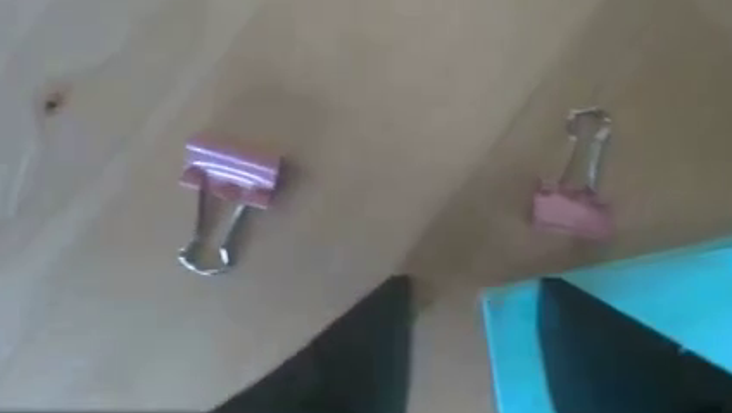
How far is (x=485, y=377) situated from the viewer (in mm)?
105

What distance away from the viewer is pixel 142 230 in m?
0.10

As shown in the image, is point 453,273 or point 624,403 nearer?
point 624,403

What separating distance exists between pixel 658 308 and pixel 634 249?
0.01m

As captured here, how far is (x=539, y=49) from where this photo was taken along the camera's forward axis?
0.10 m

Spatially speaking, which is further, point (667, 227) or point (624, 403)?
point (667, 227)

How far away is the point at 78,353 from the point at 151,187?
0.03 metres

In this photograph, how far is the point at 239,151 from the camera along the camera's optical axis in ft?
0.31

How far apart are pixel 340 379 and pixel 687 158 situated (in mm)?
78

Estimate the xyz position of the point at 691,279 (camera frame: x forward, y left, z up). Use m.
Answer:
(0.103, -0.064, -0.014)

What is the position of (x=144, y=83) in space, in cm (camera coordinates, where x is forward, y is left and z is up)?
(9.5, 3.6, 2.0)

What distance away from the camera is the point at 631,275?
10.3cm

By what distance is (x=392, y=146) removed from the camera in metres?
0.10

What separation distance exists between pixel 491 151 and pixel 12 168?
79 mm

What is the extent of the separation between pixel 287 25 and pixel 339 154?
0.02 m

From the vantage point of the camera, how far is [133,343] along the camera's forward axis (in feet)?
0.34

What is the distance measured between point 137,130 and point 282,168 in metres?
0.02

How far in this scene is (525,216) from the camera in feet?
0.33

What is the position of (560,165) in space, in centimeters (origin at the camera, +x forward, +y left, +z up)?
(9.9, -3.6, 0.8)

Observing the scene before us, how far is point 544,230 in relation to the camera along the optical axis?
0.331 feet
